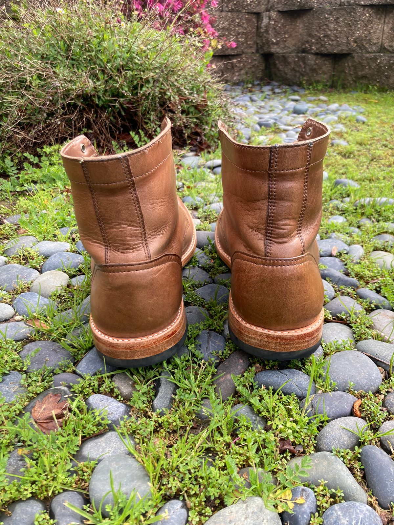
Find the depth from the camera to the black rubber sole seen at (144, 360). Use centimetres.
44.8 cm

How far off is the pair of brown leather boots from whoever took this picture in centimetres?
45.3 cm

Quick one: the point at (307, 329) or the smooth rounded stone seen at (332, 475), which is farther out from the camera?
The point at (307, 329)

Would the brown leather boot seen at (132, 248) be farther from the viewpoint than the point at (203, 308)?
Nope

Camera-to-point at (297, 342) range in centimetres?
44.2 cm

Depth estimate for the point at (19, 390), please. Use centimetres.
44.7 cm

